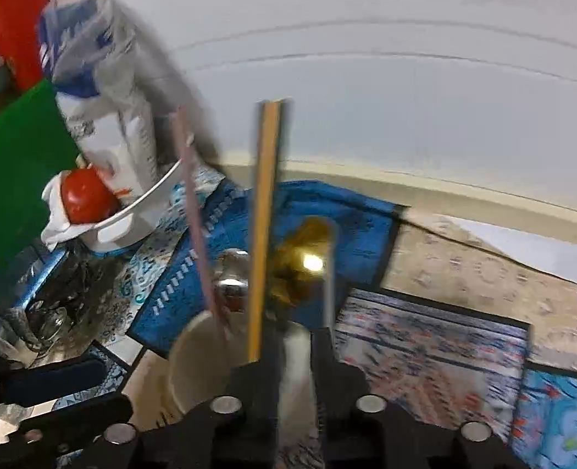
(1) How far off is the white cup located at (196, 358) from the gold spoon located at (300, 259)? Use a full sentence.
Solution: The 3D distance between the gold spoon located at (300, 259) and the white cup located at (196, 358) comes to 108mm.
(2) What is the distance between the camera and the white cup located at (196, 358)? Use a full sentence.
Solution: The range from the camera to the white cup located at (196, 358) is 212mm.
(3) distance from point (293, 464) to point (384, 439)? Use a full sentence.
Solution: The distance of point (293, 464) from point (384, 439) is about 201mm.
